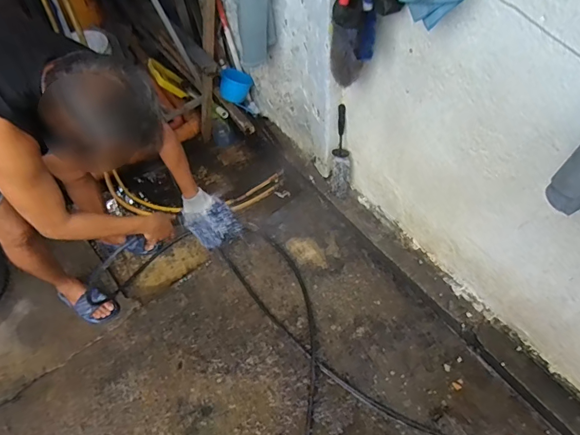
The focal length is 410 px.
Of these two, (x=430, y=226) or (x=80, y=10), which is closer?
(x=430, y=226)

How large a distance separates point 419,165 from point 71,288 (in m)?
1.271

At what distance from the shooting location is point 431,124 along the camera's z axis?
3.709 feet

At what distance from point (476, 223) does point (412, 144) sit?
30.4 centimetres

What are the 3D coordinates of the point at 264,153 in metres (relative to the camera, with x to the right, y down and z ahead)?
(-0.115, -0.286, 1.866)

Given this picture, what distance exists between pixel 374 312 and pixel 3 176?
1.139 m

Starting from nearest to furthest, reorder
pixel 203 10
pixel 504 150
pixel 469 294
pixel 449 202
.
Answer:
pixel 504 150, pixel 449 202, pixel 469 294, pixel 203 10

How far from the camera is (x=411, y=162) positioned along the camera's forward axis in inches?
50.88

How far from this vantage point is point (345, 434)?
4.061ft

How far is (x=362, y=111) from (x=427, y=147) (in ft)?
0.908

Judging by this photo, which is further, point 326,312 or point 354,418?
point 326,312

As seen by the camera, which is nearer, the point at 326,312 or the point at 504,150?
the point at 504,150

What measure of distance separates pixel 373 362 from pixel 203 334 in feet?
1.945

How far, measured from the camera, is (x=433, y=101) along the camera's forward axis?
1.074m

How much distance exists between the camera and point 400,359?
1359mm

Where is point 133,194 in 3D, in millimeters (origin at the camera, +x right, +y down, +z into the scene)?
(-691, -101, 1859)

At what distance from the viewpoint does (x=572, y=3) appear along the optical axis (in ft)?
2.272

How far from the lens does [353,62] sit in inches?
43.48

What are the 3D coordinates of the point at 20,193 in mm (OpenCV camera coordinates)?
(-557, -49, 877)

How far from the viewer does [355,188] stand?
162.3cm

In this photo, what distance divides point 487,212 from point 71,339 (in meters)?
1.428

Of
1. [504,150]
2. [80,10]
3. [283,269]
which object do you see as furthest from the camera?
[80,10]

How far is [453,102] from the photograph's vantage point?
3.352 ft
